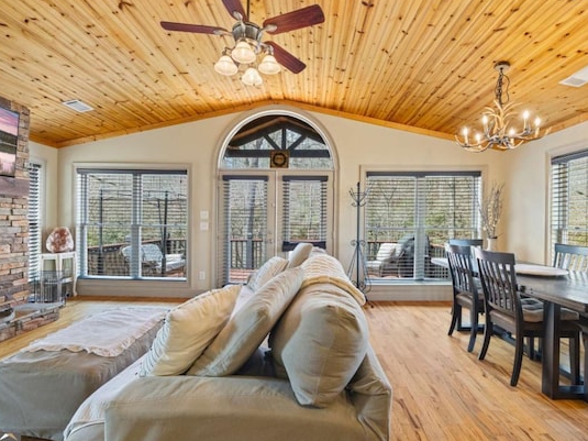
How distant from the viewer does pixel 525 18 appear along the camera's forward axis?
8.06 feet

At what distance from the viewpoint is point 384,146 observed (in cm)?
526

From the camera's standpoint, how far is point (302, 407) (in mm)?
1201

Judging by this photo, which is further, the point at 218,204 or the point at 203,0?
the point at 218,204

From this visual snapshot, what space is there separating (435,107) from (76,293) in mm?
5967

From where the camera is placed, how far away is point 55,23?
2801 mm

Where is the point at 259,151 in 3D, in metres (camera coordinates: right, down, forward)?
(-0.54, -1.12, 5.50)

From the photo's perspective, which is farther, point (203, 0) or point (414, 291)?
point (414, 291)

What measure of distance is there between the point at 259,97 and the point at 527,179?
158 inches

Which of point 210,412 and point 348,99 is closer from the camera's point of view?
point 210,412

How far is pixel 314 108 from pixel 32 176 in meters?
4.36

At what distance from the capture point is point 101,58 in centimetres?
339

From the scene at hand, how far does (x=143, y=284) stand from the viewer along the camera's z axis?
5394mm

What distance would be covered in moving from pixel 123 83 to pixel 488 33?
3.74 meters

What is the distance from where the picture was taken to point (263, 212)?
542cm

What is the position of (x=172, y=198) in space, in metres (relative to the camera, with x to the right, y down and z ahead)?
(-1.93, -0.35, 5.45)

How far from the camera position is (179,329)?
136 cm

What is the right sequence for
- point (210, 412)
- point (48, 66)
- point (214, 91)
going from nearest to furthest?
point (210, 412)
point (48, 66)
point (214, 91)

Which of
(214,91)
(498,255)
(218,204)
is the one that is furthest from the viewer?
(218,204)

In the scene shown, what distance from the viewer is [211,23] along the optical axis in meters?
3.03

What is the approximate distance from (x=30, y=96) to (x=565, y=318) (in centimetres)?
563

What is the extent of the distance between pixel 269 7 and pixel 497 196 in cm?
412

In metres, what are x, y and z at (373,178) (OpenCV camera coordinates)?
(1.25, -0.65, 5.30)
